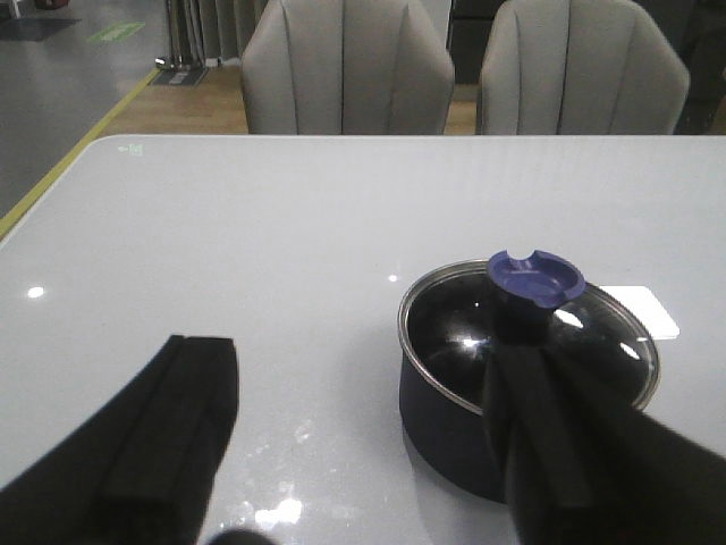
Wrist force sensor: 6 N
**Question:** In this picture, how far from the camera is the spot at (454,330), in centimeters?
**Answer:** ~37.8 centimeters

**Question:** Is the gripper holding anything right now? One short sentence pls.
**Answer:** No, the gripper isn't holding anything.

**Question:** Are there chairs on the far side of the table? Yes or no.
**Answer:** Yes, there are.

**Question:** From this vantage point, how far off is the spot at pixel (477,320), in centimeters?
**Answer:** ~38.0 centimeters

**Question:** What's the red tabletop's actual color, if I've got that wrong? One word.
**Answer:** White

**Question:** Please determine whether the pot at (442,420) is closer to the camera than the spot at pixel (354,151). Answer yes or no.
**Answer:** Yes

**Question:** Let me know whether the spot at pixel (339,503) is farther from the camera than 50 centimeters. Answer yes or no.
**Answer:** No

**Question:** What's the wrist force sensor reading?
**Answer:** 6 N

